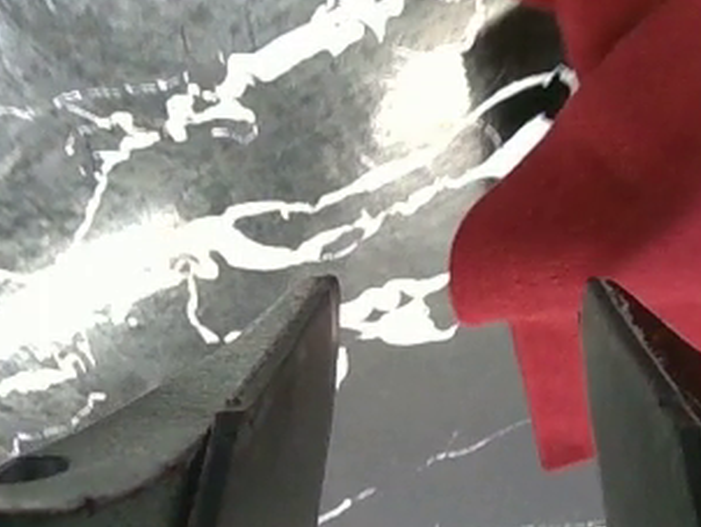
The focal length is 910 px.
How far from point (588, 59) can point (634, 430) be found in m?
0.082

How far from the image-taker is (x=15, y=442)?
0.288m

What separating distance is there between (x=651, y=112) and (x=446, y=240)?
0.069 meters

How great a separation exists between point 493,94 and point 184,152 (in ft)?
0.225

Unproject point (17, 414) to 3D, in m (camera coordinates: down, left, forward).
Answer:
(0.042, 0.094, 0.278)

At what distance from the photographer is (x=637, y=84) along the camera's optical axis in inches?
5.91

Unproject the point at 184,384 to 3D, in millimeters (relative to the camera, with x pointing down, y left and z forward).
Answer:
(13, 18, 103)

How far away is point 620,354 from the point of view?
11.0 centimetres

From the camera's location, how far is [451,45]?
17.4 cm

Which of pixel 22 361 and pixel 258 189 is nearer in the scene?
pixel 258 189

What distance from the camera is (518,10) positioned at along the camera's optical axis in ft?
0.549

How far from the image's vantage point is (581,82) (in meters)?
0.157

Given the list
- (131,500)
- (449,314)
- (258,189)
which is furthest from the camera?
(449,314)

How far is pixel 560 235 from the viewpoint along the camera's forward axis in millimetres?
163

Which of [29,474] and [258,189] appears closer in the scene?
[29,474]

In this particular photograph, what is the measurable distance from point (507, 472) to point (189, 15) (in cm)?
16.4

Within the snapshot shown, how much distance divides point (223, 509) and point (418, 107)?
11.7cm

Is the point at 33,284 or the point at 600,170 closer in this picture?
the point at 600,170

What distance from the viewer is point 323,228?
21.2 cm

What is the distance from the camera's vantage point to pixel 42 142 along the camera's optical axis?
205 mm

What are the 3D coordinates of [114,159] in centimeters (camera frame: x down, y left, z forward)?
(-2.3, 5.1, 20.6)

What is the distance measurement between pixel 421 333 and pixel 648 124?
97 mm

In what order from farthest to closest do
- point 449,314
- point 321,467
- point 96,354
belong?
point 96,354 → point 449,314 → point 321,467
